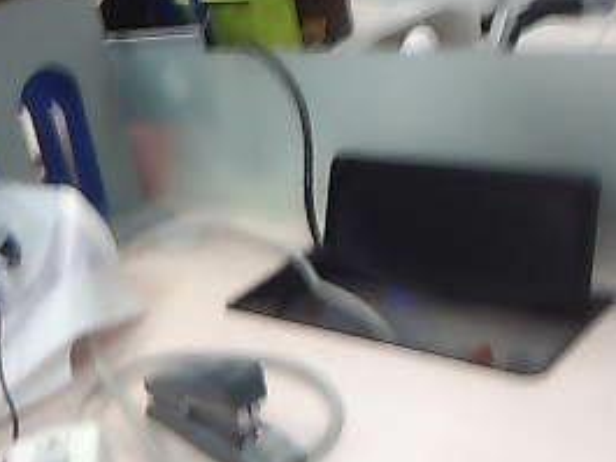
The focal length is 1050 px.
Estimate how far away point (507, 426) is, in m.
0.591
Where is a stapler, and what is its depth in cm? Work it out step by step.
Position in the image: (208, 402)
Edge pixels: (173, 369), (306, 458)
Apparent size = sqrt((306 - 173)^2 + (458 - 369)^2) = 160 px
Physical size ≈ 9.7 cm
Depth = focal length * physical size / apparent size = 1050 * 9.7 / 160 = 63.7 cm
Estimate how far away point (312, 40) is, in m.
1.200
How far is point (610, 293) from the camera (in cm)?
70.5
